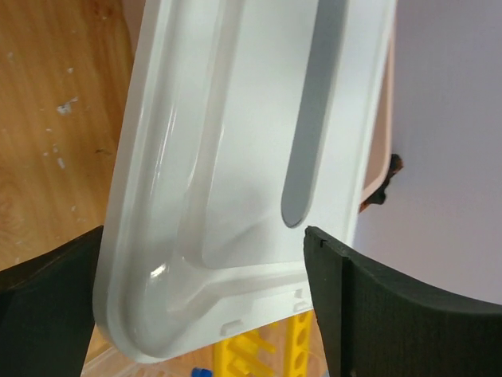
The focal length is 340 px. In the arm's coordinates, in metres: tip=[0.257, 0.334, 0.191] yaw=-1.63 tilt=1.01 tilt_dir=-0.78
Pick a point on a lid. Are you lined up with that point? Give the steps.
Lid: pixel (255, 83)
Spot straight below the gripper: (207, 234)
Gap right in the picture ≈ 0.027 m
Gap up in the picture ≈ 0.065 m
Picture right, in the arm's axes = (cos(yaw), sin(yaw)) = (cos(-1.63), sin(-1.63)) = (-0.059, -0.998)
Picture up, in the arm's axes = (-sin(yaw), cos(yaw)) = (0.998, -0.059)
Move = gap right * picture right + gap up * picture up = 0.027 * (-0.059, -0.998) + 0.065 * (0.998, -0.059) = (0.063, -0.031) m
New position = tip + move = (0.257, 0.334) + (0.063, -0.031) = (0.320, 0.303) m
Length of the move = sqrt(0.063^2 + (-0.031)^2) = 0.070 m
Lined up (within 0.02 m)? 0.070 >= 0.02, so no
